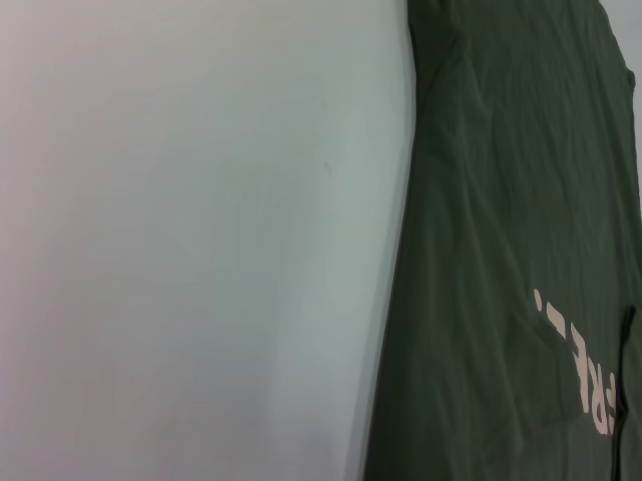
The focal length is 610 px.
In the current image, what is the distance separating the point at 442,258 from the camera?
0.831 ft

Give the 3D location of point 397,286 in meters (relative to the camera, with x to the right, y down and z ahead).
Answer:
(0.032, 0.016, 0.234)

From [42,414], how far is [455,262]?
18.2 cm

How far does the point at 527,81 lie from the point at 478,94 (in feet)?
0.39

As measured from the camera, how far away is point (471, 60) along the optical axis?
33.9cm

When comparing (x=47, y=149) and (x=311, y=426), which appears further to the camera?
(x=311, y=426)

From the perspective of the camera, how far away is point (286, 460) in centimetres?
17.0

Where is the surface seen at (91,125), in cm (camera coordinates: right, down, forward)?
(-5.0, -2.7, 14.0)

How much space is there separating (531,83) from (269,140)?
0.965 ft

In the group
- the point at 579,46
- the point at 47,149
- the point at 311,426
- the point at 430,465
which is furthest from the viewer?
the point at 579,46

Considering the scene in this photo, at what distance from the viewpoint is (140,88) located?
0.502 feet

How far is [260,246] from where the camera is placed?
0.18 metres

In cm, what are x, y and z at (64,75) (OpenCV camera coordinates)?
(-5.5, -3.7, 13.6)

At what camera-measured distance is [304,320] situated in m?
0.19

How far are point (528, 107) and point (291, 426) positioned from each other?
1.017 ft

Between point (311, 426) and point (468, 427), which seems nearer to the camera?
point (311, 426)

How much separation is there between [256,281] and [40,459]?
73 mm

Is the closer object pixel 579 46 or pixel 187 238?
pixel 187 238

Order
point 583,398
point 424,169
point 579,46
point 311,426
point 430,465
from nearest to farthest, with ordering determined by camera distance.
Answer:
1. point 311,426
2. point 430,465
3. point 424,169
4. point 583,398
5. point 579,46

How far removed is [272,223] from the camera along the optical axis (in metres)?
0.18

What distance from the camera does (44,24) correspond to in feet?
0.44

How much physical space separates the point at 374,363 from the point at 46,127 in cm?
13.2

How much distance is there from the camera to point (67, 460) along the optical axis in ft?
0.40
